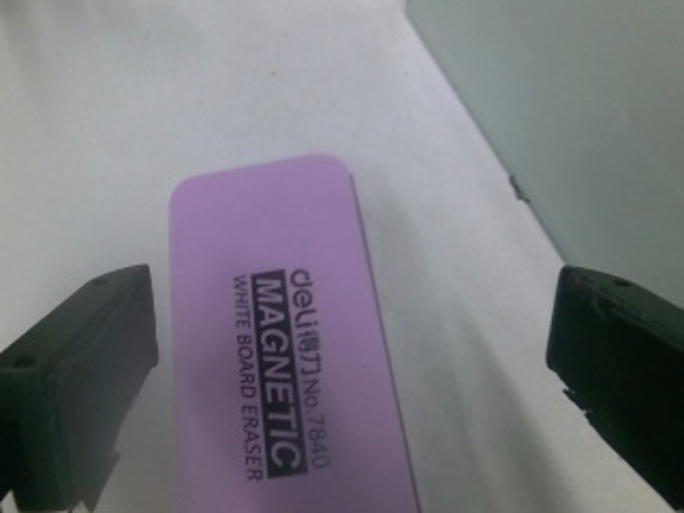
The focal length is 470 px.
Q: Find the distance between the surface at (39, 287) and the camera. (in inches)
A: 5.7 inches
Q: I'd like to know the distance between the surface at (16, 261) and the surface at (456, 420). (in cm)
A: 14.8 centimeters
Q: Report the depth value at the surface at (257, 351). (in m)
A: 0.105 meters
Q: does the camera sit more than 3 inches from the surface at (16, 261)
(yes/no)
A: yes
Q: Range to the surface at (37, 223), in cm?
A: 15.5 centimeters
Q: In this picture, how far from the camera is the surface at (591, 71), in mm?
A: 123 millimeters
